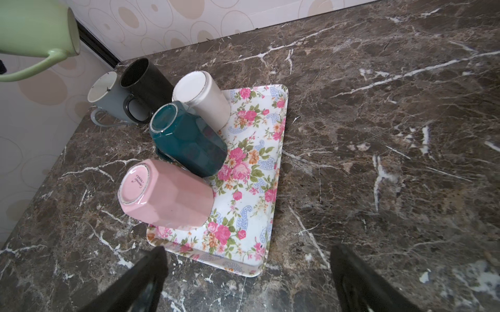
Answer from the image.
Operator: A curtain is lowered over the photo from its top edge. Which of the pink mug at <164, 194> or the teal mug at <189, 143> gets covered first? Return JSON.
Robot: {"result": "the teal mug"}
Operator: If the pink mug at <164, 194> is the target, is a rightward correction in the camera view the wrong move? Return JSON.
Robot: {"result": "yes"}
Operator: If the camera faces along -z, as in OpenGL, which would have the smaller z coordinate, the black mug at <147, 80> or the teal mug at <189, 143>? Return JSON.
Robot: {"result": "the black mug"}
